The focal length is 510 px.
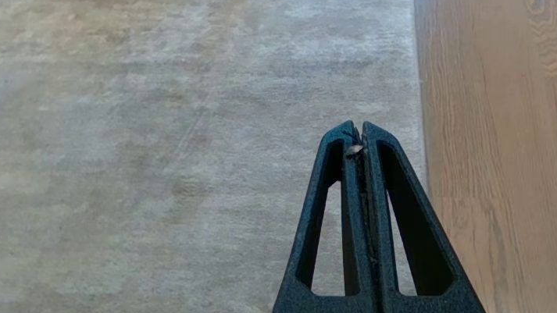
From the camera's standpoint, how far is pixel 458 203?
86.4 cm

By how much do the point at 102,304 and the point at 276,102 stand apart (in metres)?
0.51

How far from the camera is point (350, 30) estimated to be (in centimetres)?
118.7

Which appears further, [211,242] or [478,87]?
[478,87]

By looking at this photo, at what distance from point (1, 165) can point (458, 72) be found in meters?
0.96

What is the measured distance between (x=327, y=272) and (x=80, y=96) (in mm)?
688

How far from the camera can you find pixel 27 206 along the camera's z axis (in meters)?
0.95

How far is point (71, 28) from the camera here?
1.29m

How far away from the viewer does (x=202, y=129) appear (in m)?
1.03

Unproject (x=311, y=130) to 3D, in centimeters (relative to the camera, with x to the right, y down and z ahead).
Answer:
(6.6, -4.9, 98.7)

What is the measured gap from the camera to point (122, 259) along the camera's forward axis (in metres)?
0.86

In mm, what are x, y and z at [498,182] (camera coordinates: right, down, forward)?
(399, 48, 883)

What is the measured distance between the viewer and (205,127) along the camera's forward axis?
1.03m

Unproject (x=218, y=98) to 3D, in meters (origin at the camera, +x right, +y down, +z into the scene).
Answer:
(-0.126, -0.121, 1.084)

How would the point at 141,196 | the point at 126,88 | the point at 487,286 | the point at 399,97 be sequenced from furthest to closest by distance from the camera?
the point at 126,88, the point at 399,97, the point at 141,196, the point at 487,286

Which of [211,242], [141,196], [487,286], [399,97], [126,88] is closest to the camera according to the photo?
[487,286]

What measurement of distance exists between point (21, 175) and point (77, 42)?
402 mm

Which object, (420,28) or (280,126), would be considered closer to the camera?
(280,126)

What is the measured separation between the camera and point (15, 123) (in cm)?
109.3

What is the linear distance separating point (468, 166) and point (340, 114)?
10.22 inches

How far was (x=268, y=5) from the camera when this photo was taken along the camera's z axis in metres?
1.28

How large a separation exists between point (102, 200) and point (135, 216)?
0.258 feet
